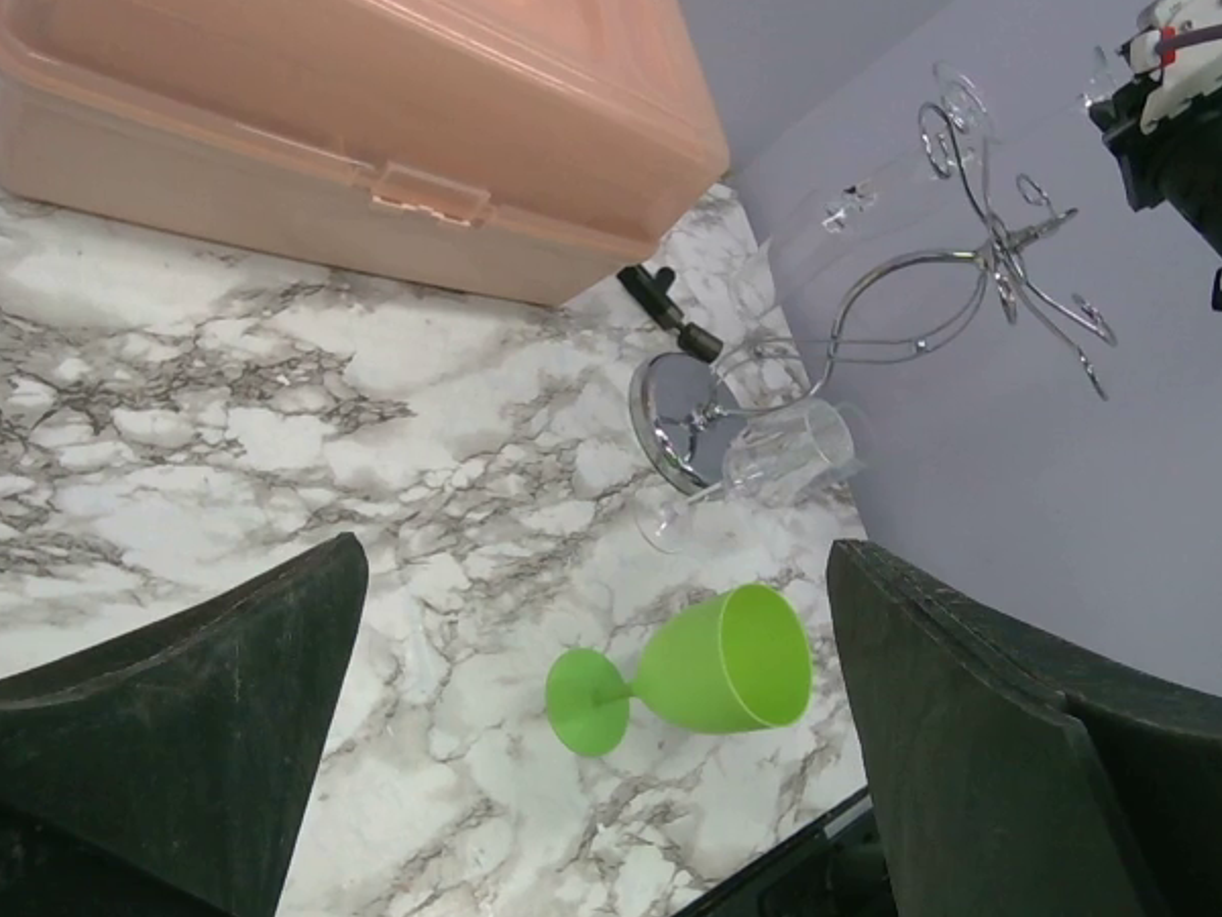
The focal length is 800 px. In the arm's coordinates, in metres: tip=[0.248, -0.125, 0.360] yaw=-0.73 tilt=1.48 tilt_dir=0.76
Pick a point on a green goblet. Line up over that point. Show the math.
Green goblet: at (703, 689)
Going straight down, the gripper lands at: (133, 802)
Gap right in the picture: about 0.235 m
Gap up in the picture: about 0.066 m
Picture right, in the arm's axes = (cos(yaw), sin(yaw)) = (cos(-0.73), sin(-0.73)) = (0.745, -0.667)
Picture up, in the arm's axes = (-sin(yaw), cos(yaw)) = (0.667, 0.745)
Move = gap right * picture right + gap up * picture up = 0.235 * (0.745, -0.667) + 0.066 * (0.667, 0.745) = (0.219, -0.108) m
New position = tip + move = (0.248, -0.125) + (0.219, -0.108) = (0.467, -0.233) m
Length of the move = sqrt(0.219^2 + (-0.108)^2) = 0.244 m
Lined up already (within 0.02 m)? 0.244 >= 0.02, so no
